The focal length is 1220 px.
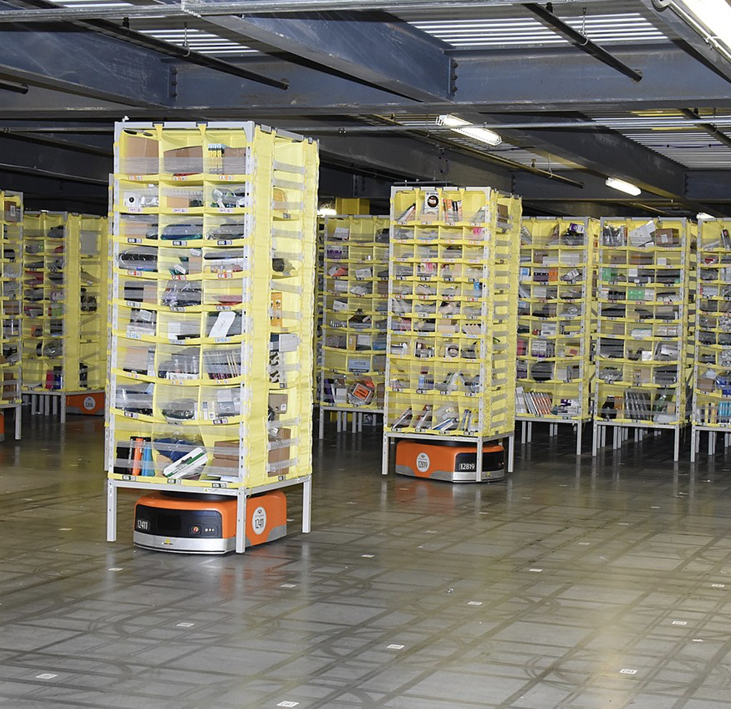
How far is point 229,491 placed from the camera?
9.26m

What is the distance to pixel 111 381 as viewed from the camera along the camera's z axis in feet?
31.4

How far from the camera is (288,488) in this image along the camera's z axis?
12773 mm

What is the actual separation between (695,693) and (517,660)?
3.25 ft

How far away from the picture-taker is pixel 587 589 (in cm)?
855

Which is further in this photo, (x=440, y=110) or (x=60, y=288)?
(x=60, y=288)

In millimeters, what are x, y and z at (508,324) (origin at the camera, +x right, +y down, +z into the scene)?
(1685, -354, 14383)

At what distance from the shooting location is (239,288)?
364 inches

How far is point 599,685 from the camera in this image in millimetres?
6363

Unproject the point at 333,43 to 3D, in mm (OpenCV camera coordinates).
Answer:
(-225, -2183, 8586)

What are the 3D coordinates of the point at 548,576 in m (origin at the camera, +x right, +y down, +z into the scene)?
(1.34, 1.63, 8.95)

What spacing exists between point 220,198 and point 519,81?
2923 mm

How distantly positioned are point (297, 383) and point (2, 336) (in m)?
7.49

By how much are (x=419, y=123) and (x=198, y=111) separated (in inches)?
132

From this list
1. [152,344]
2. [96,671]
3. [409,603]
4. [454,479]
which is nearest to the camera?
[96,671]

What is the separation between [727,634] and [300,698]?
2896 mm

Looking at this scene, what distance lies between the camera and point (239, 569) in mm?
8914

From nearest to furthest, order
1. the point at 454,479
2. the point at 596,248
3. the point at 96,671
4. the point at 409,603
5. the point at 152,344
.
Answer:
the point at 96,671 → the point at 409,603 → the point at 152,344 → the point at 454,479 → the point at 596,248

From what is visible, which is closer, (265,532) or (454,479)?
(265,532)

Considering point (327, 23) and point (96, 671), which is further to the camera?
point (327, 23)

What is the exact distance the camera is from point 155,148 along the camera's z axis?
9445mm

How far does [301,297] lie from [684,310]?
324 inches

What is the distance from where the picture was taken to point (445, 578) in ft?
28.9
